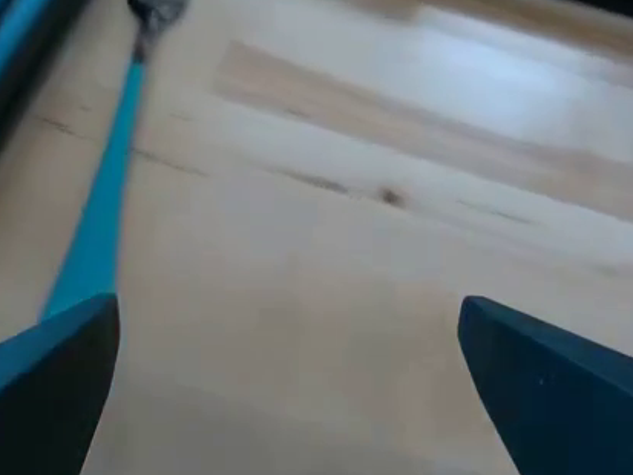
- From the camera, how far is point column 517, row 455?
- 9.4 cm
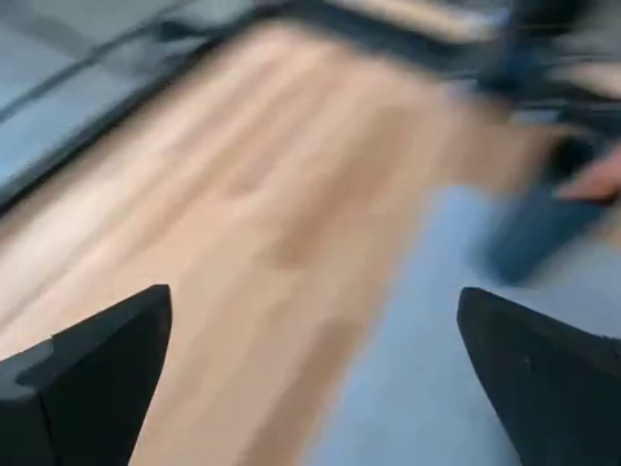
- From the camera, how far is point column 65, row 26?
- 208.5 cm
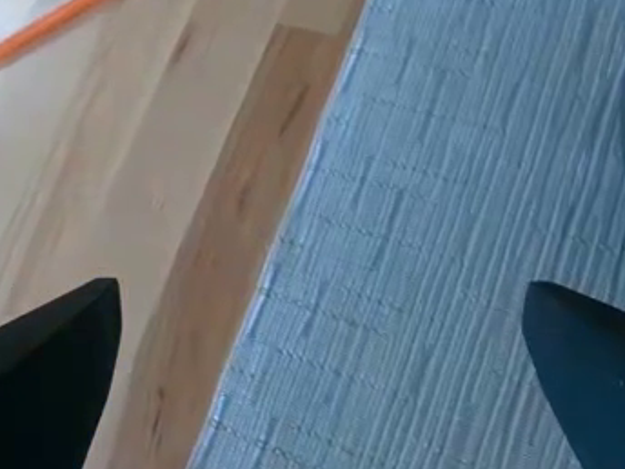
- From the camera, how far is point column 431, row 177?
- 23.9 cm
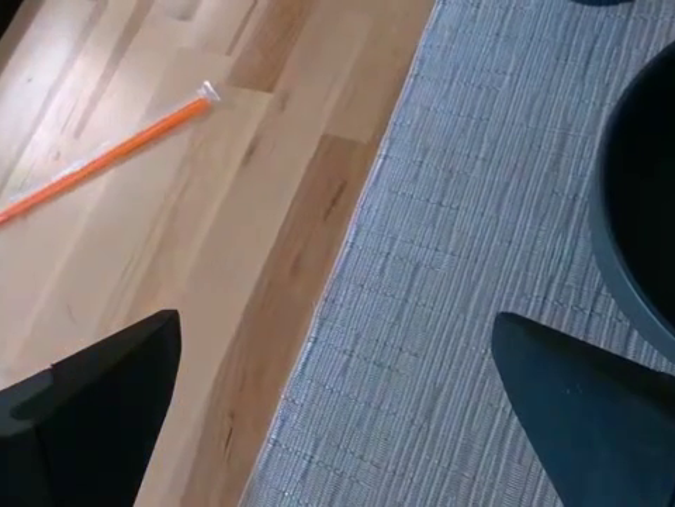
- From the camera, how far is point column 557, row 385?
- 8.7 cm
